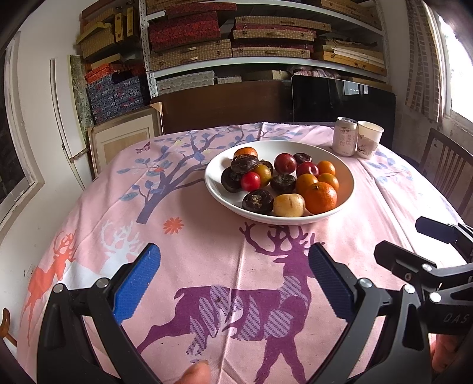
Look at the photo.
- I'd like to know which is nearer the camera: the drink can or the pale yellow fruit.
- the pale yellow fruit
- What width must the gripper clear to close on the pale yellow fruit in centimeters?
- approx. 2.7 cm
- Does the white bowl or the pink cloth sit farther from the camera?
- the white bowl
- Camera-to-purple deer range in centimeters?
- approx. 15.6 cm
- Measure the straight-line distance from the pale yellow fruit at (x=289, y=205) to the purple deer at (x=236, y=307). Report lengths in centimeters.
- approx. 12.7 cm
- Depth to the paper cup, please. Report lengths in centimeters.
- approx. 33.6 cm
